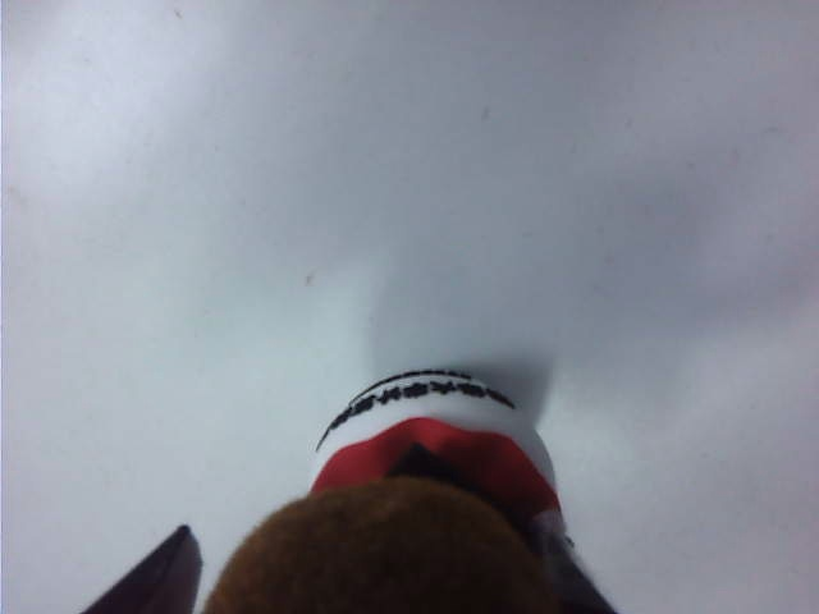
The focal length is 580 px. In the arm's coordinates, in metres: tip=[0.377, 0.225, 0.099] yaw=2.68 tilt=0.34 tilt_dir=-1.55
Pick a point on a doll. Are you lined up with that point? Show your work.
Doll: pixel (435, 436)
Spot straight below the gripper: (387, 474)
Error right in the image ≈ 0.009 m
Error up in the image ≈ 0.005 m
Image right, in the arm's axes = (cos(yaw), sin(yaw)) = (cos(2.68), sin(2.68)) = (-0.895, 0.445)
Image up, in the arm's axes = (-sin(yaw), cos(yaw)) = (-0.445, -0.895)
Move = error right × image right + error up × image up = 0.009 × (-0.895, 0.445) + 0.005 × (-0.445, -0.895) = (-0.010, 0.000) m
New position = tip + move = (0.377, 0.225) + (-0.010, 0.000) = (0.367, 0.225) m
Distance to move = √((-0.010)² + 0.000²) = 0.010 m
Lined up (within 0.02 m)? 0.010 < 0.02, so yes
